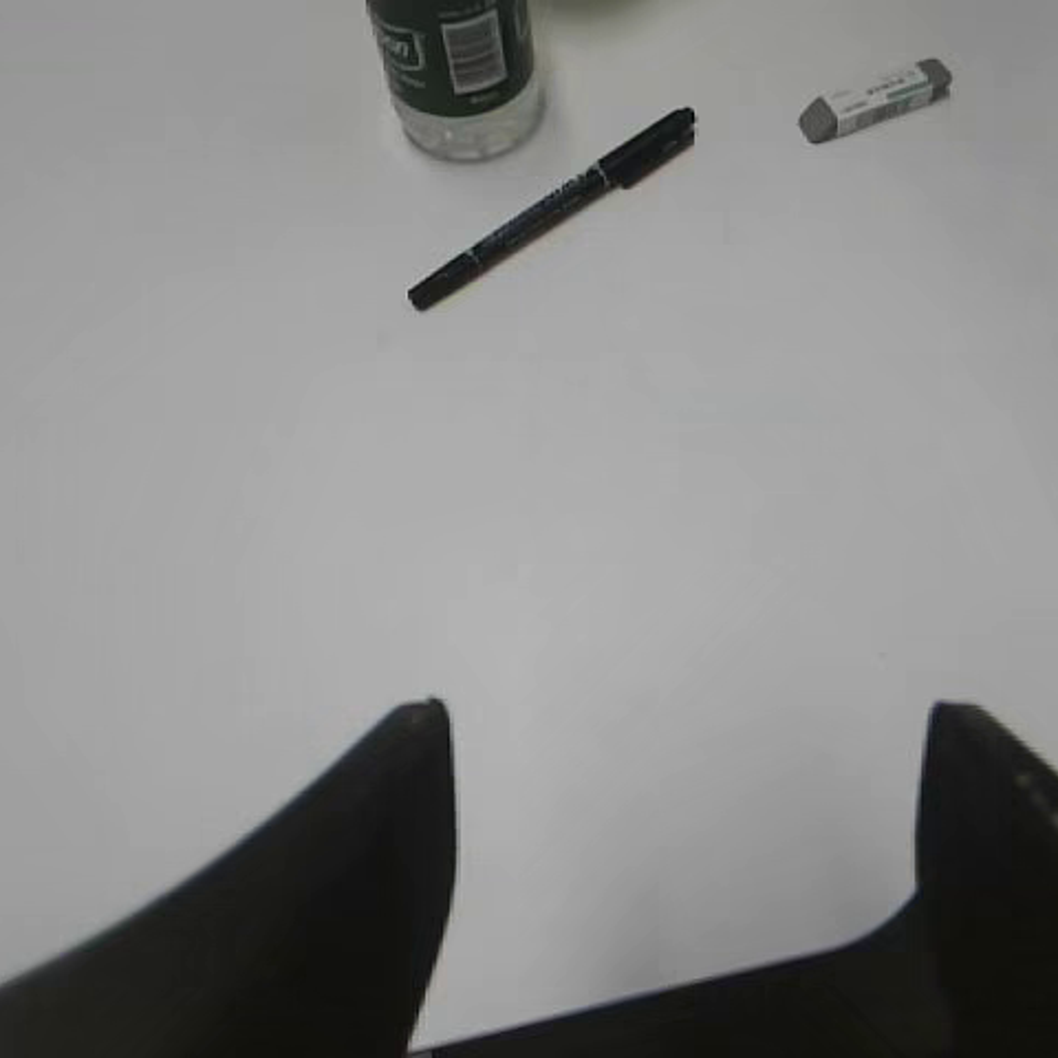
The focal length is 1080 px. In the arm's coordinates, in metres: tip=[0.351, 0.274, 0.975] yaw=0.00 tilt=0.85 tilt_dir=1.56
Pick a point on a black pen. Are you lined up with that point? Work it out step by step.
Black pen: pixel (666, 137)
Spot straight below the gripper: (661, 946)
Error right in the image ~ -0.001 m
Error up in the image ~ 0.302 m
Image right, in the arm's axes = (cos(yaw), sin(yaw)) = (cos(0.00), sin(0.00)) = (1.000, 0.000)
Image up, in the arm's axes = (-sin(yaw), cos(yaw)) = (0.000, 1.000)
Move = error right * image right + error up * image up = -0.001 * (1.000, 0.000) + 0.302 * (0.000, 1.000) = (-0.001, 0.302) m
New position = tip + move = (0.351, 0.274) + (-0.001, 0.302) = (0.350, 0.576) m
Distance to move = sqrt((-0.001)**2 + 0.302**2) = 0.302 m
Lined up (within 0.02 m)? 0.302 >= 0.02, so no
